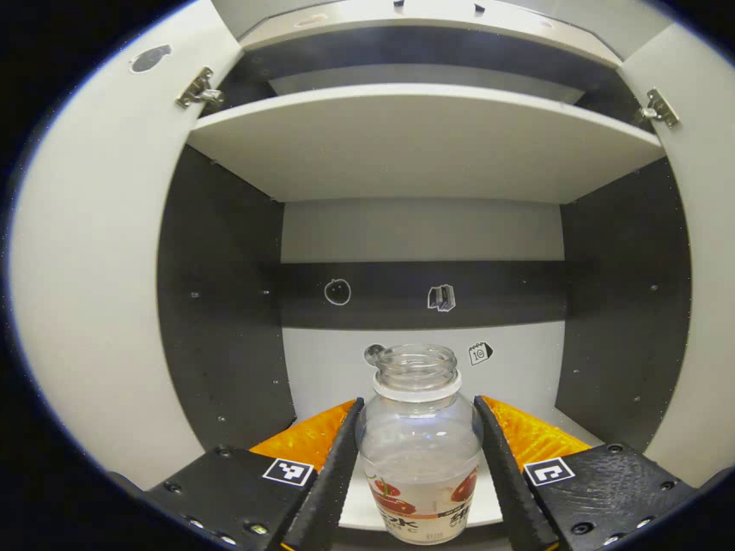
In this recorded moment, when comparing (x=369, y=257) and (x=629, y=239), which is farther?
(x=369, y=257)

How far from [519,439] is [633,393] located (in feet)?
0.859

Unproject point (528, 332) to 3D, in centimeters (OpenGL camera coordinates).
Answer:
(25.0, -10.4, -36.9)

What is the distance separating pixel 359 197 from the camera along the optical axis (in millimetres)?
416

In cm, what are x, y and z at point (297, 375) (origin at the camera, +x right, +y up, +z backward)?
(-12.0, -18.1, -41.1)

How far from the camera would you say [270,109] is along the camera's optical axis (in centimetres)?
18.3

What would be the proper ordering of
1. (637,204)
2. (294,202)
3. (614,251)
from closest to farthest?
(637,204), (614,251), (294,202)

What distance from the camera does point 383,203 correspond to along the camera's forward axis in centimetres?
41.1

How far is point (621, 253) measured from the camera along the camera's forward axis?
0.743 feet

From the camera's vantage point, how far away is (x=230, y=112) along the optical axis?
0.601 ft

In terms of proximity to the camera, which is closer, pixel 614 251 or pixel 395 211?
pixel 614 251

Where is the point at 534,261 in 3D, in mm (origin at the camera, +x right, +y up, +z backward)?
(262, 26, -375)

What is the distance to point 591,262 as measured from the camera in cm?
29.5

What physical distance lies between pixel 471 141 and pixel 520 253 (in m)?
0.235

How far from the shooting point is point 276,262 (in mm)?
416

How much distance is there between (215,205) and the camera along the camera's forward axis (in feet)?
0.834

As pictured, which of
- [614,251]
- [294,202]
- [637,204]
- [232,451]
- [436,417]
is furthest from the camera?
[294,202]

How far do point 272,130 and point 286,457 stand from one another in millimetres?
279

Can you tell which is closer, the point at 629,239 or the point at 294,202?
the point at 629,239

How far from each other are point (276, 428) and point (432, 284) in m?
0.349

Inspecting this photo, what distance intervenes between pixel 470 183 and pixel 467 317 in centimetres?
22.2

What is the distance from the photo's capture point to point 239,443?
0.783ft

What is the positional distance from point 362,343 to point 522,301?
0.257 meters
